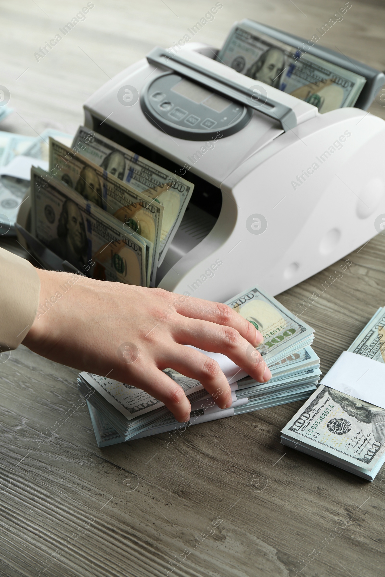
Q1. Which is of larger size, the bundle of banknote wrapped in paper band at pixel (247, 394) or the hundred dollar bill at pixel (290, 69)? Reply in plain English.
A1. Judging true size, the larger of the bundle of banknote wrapped in paper band at pixel (247, 394) and the hundred dollar bill at pixel (290, 69) is the bundle of banknote wrapped in paper band.

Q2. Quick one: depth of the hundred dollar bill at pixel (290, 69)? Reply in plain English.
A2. The depth of the hundred dollar bill at pixel (290, 69) is 26.7 inches.

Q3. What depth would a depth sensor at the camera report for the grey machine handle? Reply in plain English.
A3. The picture puts the grey machine handle at a depth of 25.0 inches.

